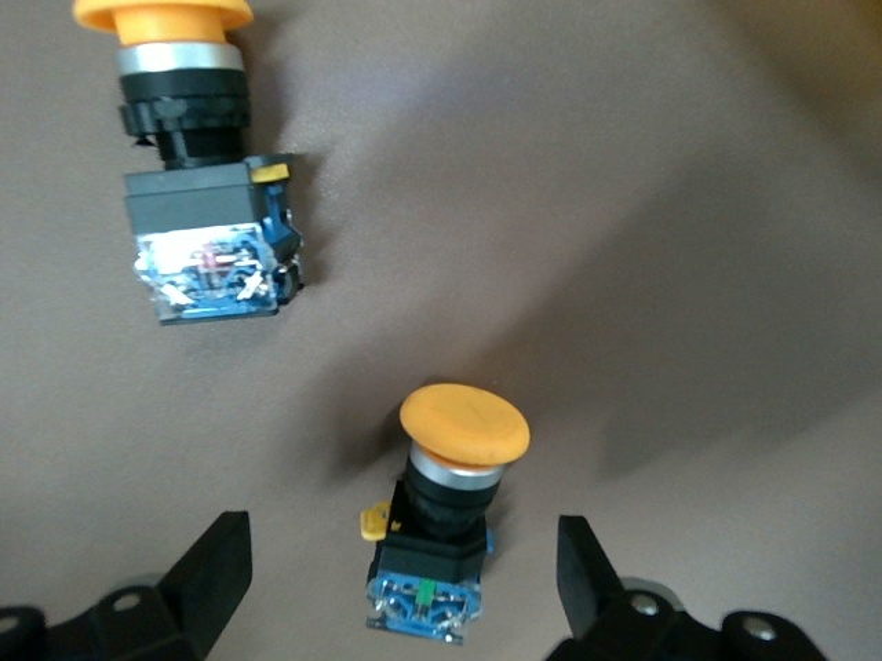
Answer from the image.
If I wanted my jaws lined up with the yellow button @ x=438, y=517, how far would I slide sideways? Roughly is fine. Don't use digits.
Right one centimetre.
